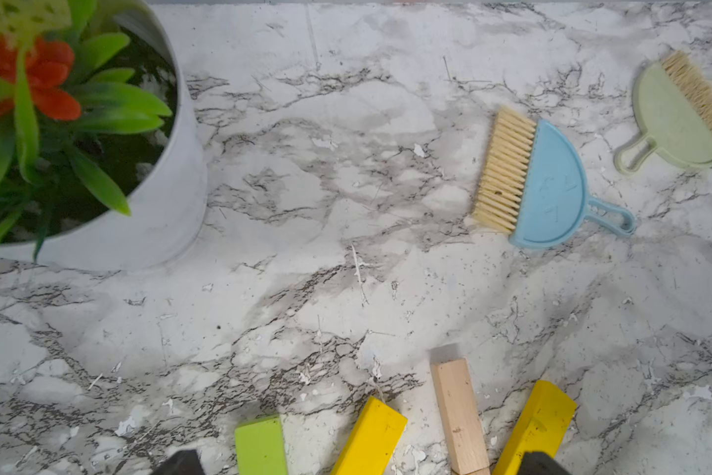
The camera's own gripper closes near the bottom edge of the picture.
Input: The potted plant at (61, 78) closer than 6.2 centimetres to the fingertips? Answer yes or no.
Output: no
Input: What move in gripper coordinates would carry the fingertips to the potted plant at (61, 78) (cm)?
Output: 9.0 centimetres left, 9.3 centimetres up, 5.3 centimetres forward
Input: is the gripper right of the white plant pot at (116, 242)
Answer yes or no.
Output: yes
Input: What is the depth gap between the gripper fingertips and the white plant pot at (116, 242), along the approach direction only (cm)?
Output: 8.0 centimetres
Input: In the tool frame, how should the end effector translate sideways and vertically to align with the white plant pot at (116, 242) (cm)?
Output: 11.0 centimetres left, 3.2 centimetres up
